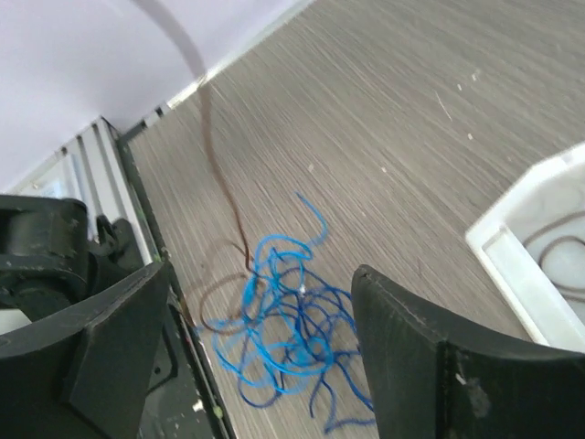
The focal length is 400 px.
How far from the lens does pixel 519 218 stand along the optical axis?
0.816 feet

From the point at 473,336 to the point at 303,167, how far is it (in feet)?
1.032

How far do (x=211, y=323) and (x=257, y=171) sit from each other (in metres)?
0.158

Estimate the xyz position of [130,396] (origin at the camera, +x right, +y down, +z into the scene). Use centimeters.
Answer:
(-4.5, 4.9, 10.5)

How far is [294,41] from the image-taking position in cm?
47.9

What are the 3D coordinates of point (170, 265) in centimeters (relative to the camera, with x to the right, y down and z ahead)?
(-12.4, 4.7, 39.1)

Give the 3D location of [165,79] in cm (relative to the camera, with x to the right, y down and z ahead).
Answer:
(-18.8, -20.8, 57.5)

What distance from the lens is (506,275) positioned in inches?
9.61

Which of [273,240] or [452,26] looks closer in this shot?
[273,240]

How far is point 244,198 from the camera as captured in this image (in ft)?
1.298

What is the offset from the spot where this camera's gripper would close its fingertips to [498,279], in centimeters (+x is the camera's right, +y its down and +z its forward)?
(13.8, 1.7, 9.9)

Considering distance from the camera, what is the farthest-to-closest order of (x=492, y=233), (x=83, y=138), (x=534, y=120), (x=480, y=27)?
(x=83, y=138), (x=480, y=27), (x=534, y=120), (x=492, y=233)

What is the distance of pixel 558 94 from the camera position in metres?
0.325

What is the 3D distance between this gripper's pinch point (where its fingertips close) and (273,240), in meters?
0.211

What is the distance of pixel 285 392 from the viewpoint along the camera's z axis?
29.4 cm

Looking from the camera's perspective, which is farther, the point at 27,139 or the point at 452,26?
the point at 27,139

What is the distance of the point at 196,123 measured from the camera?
47.9 centimetres

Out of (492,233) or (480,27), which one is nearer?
(492,233)

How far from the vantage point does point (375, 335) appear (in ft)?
0.390

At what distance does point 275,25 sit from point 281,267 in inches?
13.38

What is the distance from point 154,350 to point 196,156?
34.7cm

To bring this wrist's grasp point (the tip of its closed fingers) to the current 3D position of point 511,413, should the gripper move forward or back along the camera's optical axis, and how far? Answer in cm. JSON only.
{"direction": "back", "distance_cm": 9.0}

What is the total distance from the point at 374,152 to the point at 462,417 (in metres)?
0.313

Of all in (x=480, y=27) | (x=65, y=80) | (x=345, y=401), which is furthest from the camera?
(x=65, y=80)

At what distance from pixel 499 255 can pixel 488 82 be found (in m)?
0.181

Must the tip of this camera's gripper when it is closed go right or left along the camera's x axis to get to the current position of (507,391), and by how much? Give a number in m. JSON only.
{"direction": "right", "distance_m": 0.044}

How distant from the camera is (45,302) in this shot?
0.276m
